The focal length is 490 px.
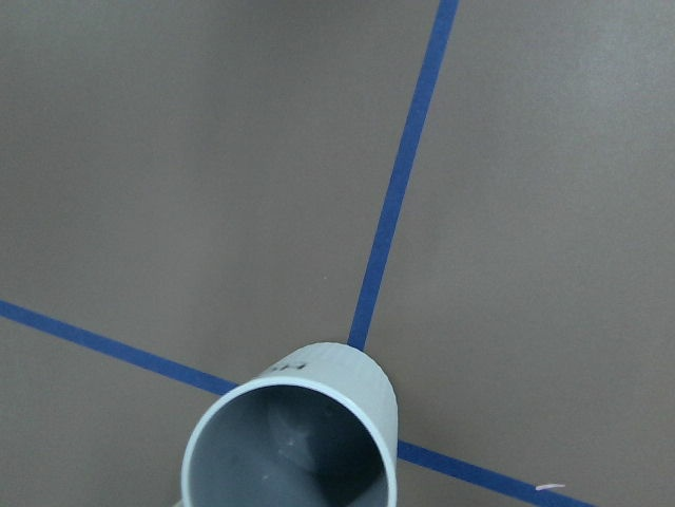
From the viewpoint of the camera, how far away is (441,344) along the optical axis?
26.9cm

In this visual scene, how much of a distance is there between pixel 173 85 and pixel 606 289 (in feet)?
0.893

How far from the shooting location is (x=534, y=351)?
261mm

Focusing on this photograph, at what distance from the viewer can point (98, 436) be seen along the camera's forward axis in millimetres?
300

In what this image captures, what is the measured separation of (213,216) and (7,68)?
171 mm

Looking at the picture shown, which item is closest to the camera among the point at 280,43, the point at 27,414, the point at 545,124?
the point at 545,124

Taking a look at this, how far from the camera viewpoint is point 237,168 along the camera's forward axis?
288 mm

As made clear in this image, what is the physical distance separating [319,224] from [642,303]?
0.580 feet

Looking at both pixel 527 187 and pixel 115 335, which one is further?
pixel 115 335

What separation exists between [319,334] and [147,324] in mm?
106

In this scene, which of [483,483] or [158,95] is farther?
[158,95]

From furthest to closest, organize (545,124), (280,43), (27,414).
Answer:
(27,414)
(280,43)
(545,124)

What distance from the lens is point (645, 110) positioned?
0.832 ft

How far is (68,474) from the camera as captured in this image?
0.303 m

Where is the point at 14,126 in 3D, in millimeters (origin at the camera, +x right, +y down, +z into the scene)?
(-208, -81, 312)

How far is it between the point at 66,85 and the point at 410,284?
0.810 feet

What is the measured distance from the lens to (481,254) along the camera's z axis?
266mm

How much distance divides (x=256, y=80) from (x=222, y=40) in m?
0.033

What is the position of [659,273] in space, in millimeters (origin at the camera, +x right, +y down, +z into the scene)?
(166, 11, 252)

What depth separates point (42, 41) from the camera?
0.309 meters

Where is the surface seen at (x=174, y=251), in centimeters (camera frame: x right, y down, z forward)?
(-9.9, 0.0, 29.4)

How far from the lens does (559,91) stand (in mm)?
260
